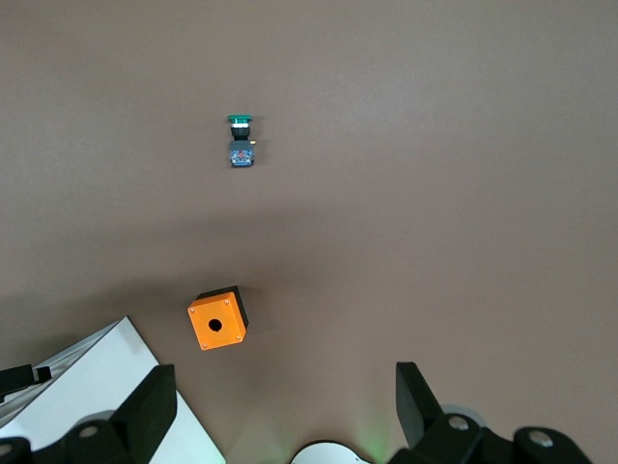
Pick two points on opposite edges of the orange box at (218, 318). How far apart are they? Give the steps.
Real span: about 8.8 cm
Edges: (193, 326), (245, 310)
Span in pixels = sqrt((245 - 193)^2 + (326 - 310)^2) = 54 px
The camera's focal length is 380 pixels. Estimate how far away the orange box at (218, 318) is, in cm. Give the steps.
Depth = focal length * real span / span in pixels = 380 * 8.8 / 54 = 61.9 cm
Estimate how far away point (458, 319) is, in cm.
66.6
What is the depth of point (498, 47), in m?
0.567
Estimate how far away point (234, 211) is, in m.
0.630
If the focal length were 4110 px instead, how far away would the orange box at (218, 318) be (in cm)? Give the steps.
Depth = focal length * real span / span in pixels = 4110 * 8.8 / 54 = 669.8 cm
